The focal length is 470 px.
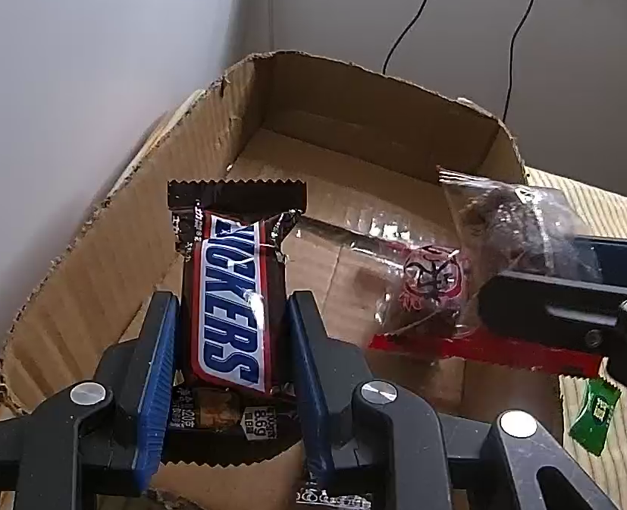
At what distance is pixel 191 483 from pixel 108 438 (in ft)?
0.313

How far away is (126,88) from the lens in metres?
0.271

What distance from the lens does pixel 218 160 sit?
0.249 meters

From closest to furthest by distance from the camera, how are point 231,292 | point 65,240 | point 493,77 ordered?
point 231,292 → point 65,240 → point 493,77

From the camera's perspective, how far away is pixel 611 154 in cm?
67.4

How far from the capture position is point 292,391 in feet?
0.343

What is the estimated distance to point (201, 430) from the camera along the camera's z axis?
0.324 feet

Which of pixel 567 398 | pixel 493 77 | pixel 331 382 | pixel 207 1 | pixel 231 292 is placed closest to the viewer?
pixel 331 382

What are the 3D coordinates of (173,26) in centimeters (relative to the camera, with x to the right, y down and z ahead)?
(-10.7, -17.7, 32.2)

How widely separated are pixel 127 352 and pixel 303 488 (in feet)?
0.322

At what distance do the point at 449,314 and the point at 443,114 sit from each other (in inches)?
5.53

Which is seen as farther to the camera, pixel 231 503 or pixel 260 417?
pixel 231 503

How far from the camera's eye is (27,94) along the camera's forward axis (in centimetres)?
16.2

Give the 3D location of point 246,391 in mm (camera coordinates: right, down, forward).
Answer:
(-14, 31, 102)

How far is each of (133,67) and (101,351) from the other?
198 mm

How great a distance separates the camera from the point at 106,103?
9.80 inches

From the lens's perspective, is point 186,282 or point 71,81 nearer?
point 186,282

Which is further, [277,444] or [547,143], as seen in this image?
[547,143]

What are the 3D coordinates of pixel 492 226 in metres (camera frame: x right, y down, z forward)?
(0.059, -0.008, 0.145)

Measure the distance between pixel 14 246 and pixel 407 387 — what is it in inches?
7.53

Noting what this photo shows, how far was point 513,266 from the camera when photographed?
13.2 centimetres

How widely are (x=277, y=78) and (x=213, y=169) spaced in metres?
0.084

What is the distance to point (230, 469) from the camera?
160mm
